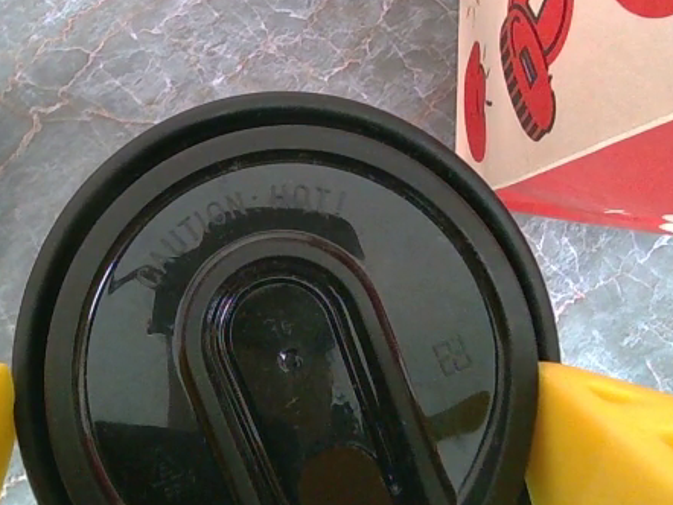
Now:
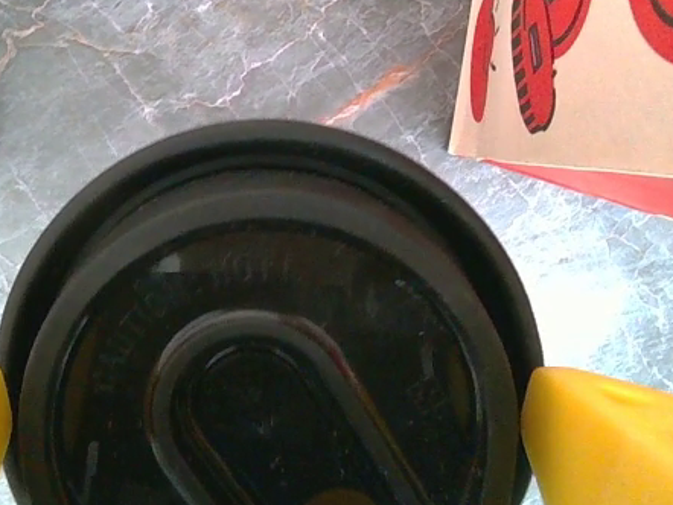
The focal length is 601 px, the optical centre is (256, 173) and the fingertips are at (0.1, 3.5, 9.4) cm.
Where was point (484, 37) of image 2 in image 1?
[475, 84]
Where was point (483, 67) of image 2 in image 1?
[478, 109]
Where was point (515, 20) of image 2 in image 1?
[504, 54]
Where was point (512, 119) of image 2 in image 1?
[515, 138]
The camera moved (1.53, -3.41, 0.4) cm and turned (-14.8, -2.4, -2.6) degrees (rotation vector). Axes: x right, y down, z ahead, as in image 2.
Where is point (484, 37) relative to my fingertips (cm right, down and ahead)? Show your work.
Same point in image 1: (475, 84)
Lens distortion: small
Corrected for the turn = (475, 84) rotated by (14.8, 2.4, 2.6) degrees = (530, -76)
Parallax in y = -76 − 37 = -113 px
Pixels from centre = -76 − 173 = -249 px
Depth = (focal length × move down − pixels from centre × move ahead) ÷ parallax = (601 × (-3.41) − (-249) × 0.4) ÷ (-113) = (-2049.41 − (-99.6)) ÷ (-113) = -1949.81 ÷ (-113) = 17.3 cm
Right of the camera = (x − centre x) × depth ÷ focal length = (484 − 256) × 17.3 ÷ 601 = 6.6 cm
Down from the camera = (y − centre y) × depth ÷ focal length = (37 − 173) × 17.3 ÷ 601 = -3.9 cm
From the fingertips = (right, down, depth) − fingertips = (6.6, -3.9, 17.3) − (0.1, 3.5, 9.4) = (6.5, -7.4, 7.9) cm
Would closing now pinch that exact spot? no
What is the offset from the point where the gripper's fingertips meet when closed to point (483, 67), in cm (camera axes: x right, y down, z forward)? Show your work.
Same point in image 1: (478, 109)
Lens distortion: small
Corrected for the turn = (478, 109) rotated by (14.8, 2.4, 2.6) degrees = (529, -47)
Parallax in y = -47 − 67 = -114 px
Pixels from centre = -47 − 173 = -220 px
Depth = (focal length × move down − pixels from centre × move ahead) ÷ parallax = (601 × (-3.41) − (-220) × 0.4) ÷ (-114) = (-2049.41 − (-88)) ÷ (-114) = -1961.41 ÷ (-114) = 17.2 cm
Right of the camera = (x − centre x) × depth ÷ focal length = (483 − 256) × 17.2 ÷ 601 = 6.5 cm
Down from the camera = (y − centre y) × depth ÷ focal length = (67 − 173) × 17.2 ÷ 601 = -3.0 cm
From the fingertips = (right, down, depth) − fingertips = (6.5, -3.0, 17.2) − (0.1, 3.5, 9.4) = (6.4, -6.5, 7.8) cm
Would closing now pinch that exact spot? no
